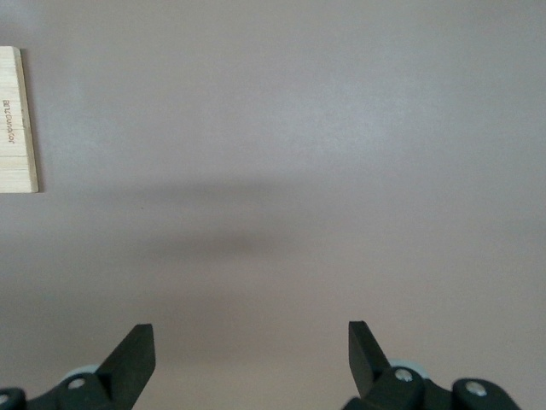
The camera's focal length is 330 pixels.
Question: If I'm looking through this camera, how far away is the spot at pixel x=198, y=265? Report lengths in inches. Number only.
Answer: 23.5

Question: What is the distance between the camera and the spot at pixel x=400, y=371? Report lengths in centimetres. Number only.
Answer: 10.3

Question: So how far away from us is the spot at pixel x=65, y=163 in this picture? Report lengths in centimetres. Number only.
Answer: 57.6

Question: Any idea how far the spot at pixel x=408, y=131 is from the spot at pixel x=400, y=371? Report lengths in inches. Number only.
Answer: 19.7

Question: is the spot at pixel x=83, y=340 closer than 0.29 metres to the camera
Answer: nope

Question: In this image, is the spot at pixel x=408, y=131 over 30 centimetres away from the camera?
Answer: yep

